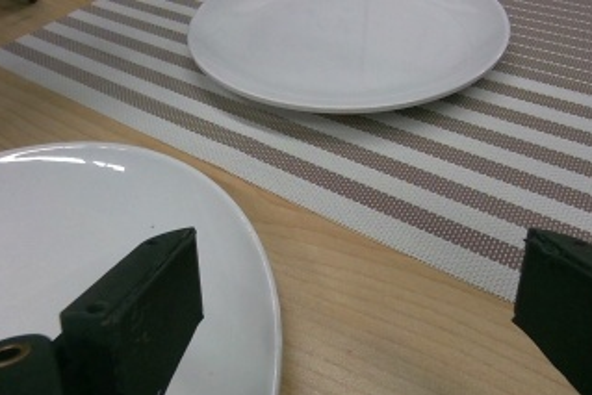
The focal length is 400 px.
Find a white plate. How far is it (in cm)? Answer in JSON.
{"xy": [325, 56], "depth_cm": 25.6}
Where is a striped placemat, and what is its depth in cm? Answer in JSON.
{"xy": [568, 149], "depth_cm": 20.0}
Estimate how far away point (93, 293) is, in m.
0.066
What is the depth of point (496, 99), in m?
0.228
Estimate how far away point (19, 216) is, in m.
0.172
